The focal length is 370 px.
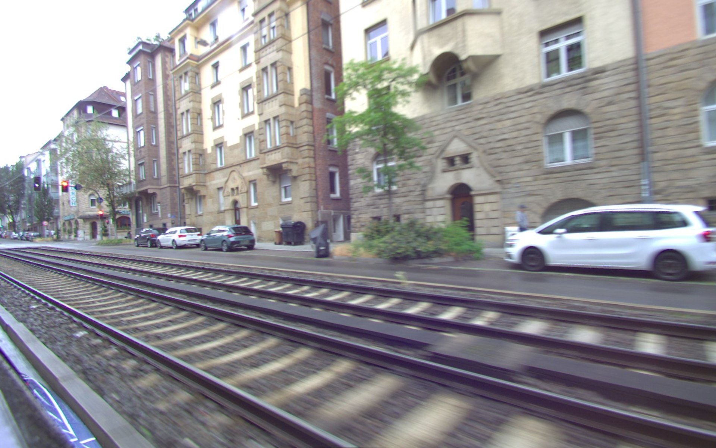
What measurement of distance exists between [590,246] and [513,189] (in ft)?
19.9

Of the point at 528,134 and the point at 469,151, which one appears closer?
the point at 528,134

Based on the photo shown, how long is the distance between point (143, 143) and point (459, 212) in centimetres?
3337

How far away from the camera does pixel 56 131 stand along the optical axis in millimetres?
33252

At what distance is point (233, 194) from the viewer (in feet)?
93.9

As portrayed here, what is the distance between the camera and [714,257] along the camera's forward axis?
7761 millimetres

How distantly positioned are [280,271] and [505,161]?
1002cm

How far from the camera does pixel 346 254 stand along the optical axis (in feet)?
48.0

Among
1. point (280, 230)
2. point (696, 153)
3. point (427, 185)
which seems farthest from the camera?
point (280, 230)

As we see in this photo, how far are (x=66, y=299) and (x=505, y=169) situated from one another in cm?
1477

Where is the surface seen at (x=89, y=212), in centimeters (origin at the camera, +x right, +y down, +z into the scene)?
(-3811, -143, 5399)

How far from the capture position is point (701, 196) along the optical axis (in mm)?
11296

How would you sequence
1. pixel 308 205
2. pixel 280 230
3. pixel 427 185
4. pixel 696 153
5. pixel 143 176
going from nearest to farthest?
1. pixel 696 153
2. pixel 427 185
3. pixel 308 205
4. pixel 280 230
5. pixel 143 176

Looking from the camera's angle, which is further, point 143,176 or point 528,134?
point 143,176

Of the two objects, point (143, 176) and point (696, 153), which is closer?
point (696, 153)

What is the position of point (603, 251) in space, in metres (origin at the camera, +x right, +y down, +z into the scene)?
(6.02, 0.68, 8.94)

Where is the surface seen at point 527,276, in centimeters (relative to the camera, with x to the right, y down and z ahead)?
(446, 133, 946)

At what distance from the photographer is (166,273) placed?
12708 millimetres

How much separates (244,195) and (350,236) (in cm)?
847

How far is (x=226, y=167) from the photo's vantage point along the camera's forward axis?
1134 inches

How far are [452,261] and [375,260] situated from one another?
8.82 ft

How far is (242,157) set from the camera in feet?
90.2

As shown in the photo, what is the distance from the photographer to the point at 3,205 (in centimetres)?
7286
